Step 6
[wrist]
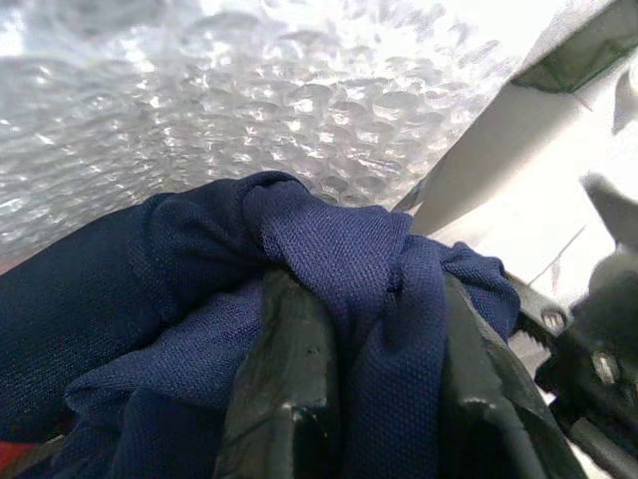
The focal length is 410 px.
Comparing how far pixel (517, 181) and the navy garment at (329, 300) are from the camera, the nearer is the navy garment at (329, 300).
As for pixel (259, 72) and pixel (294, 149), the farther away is pixel (294, 149).
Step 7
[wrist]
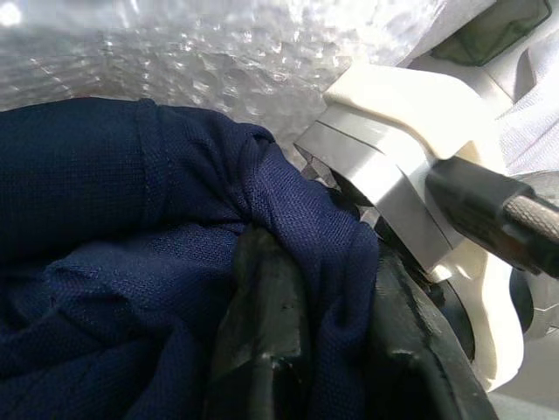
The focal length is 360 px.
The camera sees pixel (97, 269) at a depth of 8 cm.
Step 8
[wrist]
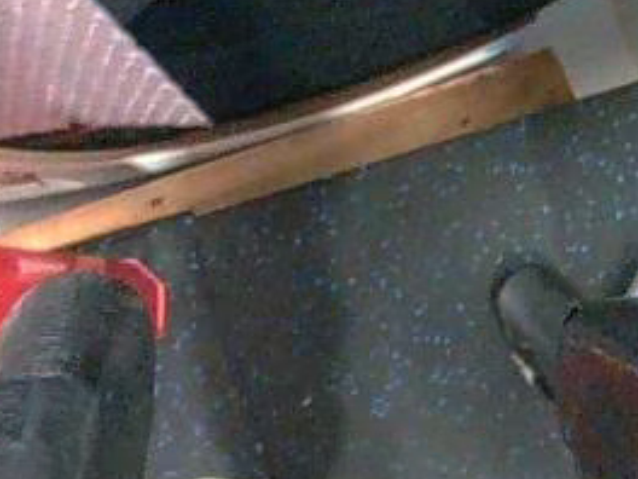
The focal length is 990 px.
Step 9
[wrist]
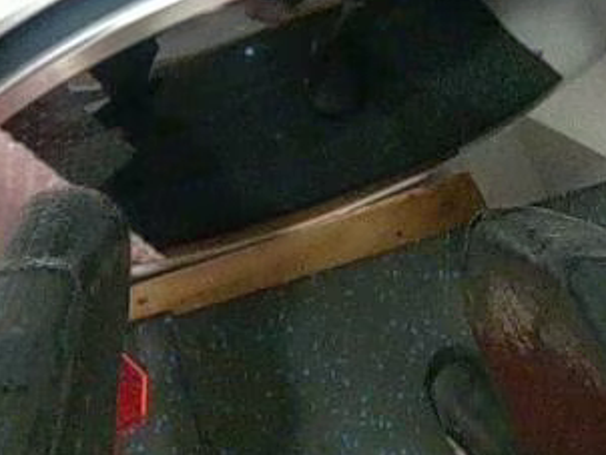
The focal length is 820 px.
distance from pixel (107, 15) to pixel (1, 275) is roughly 22 cm
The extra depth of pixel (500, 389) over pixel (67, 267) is 3 cm.
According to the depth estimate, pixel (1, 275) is 7 cm from the camera.
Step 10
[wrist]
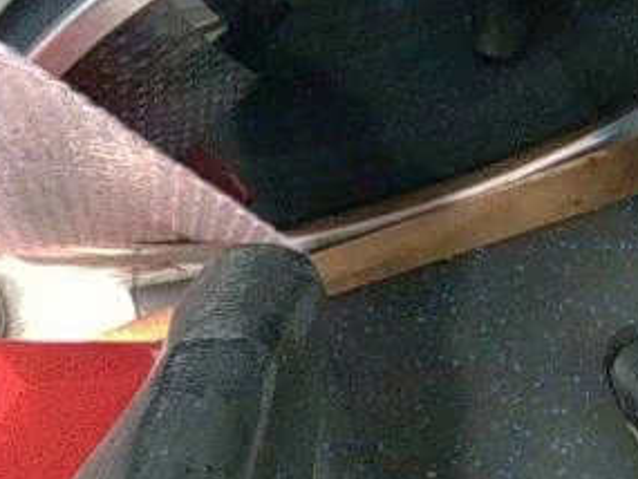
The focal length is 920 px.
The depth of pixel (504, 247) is 74 cm.
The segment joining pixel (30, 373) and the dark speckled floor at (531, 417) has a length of 48 cm.
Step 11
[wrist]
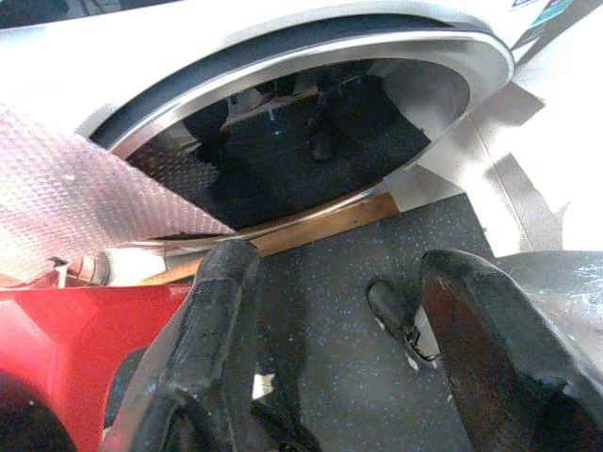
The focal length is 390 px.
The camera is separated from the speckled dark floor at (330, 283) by 72 cm.
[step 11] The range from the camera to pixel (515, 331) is 6 cm.
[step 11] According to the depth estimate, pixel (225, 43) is 22 cm from the camera.
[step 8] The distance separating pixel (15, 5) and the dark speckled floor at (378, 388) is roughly 48 cm.
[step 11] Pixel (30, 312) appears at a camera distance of 25 cm.
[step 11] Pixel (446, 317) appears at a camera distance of 9 cm.
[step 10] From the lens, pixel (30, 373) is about 33 cm away.
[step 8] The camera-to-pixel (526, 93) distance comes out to 78 cm.
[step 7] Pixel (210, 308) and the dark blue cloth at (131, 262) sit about 2 cm from each other.
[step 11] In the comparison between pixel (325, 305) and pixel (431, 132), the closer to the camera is pixel (431, 132).
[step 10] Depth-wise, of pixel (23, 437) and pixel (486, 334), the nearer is pixel (23, 437).
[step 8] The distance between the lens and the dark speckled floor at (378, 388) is 73 cm.
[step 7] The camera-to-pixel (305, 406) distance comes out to 6 cm.
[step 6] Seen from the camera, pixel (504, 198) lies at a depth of 43 cm.
